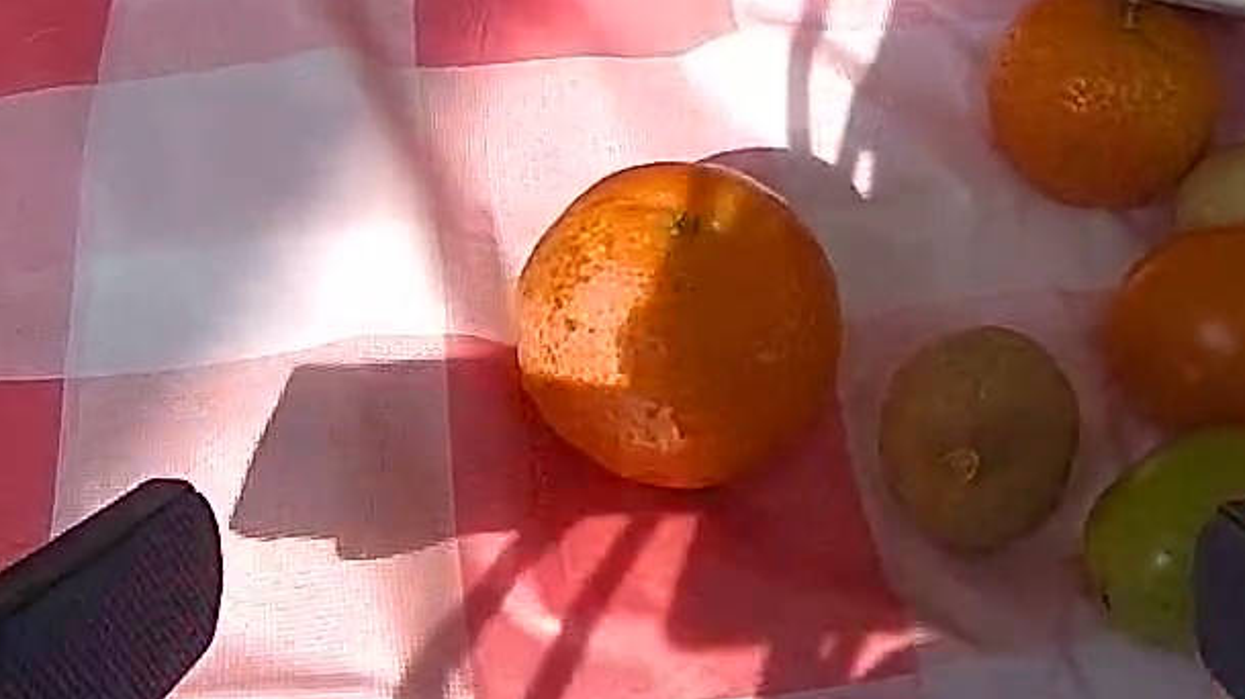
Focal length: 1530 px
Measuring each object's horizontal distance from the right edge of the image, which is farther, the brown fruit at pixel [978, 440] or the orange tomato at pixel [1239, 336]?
The brown fruit.
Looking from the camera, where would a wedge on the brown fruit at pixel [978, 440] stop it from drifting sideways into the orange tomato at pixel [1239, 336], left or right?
Right.
